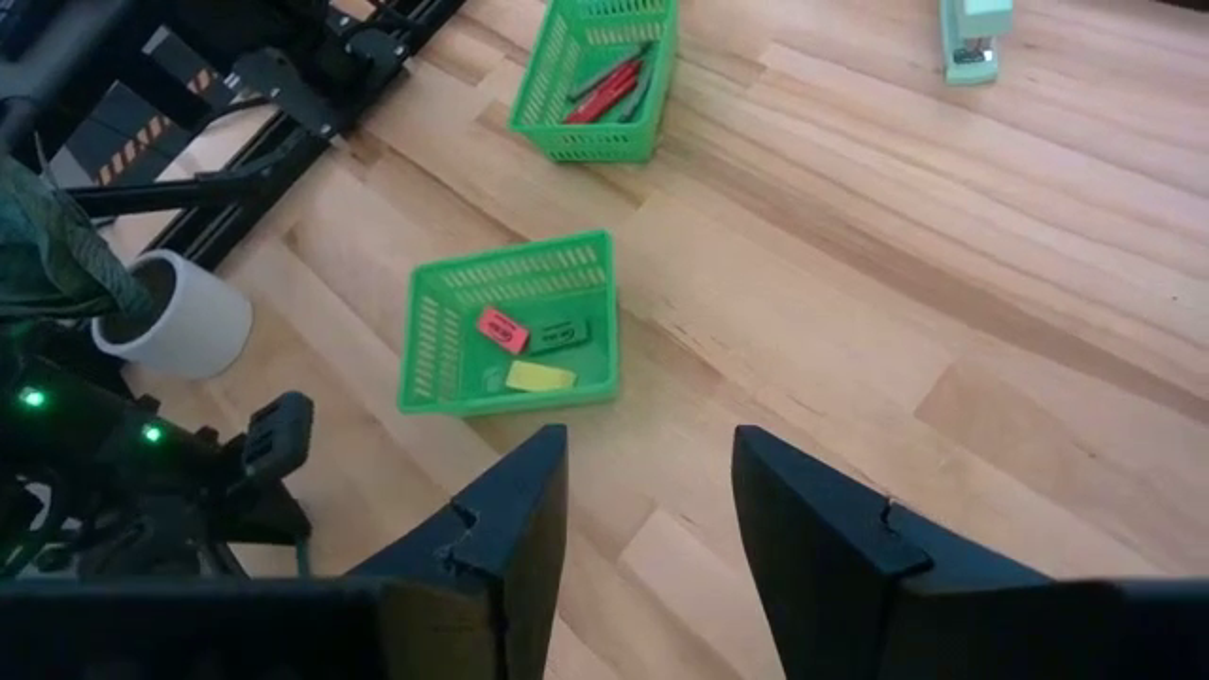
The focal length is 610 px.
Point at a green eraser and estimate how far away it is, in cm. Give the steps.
Position in the image: (556, 337)
Edges: (529, 341), (587, 330)
Span in pixels = sqrt((587 - 529)^2 + (341 - 330)^2) = 59 px
Physical span: about 4.5 cm
Depth = focal length * physical span / span in pixels = 610 * 4.5 / 59 = 46.5 cm
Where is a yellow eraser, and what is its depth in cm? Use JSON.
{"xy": [522, 371], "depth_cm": 44.5}
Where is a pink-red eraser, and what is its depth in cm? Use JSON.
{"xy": [501, 329], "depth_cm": 46.4}
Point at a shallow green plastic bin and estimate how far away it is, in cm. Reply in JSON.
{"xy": [543, 280], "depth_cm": 45.3}
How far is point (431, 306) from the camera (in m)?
0.456
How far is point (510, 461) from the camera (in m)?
0.088
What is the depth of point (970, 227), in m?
0.396
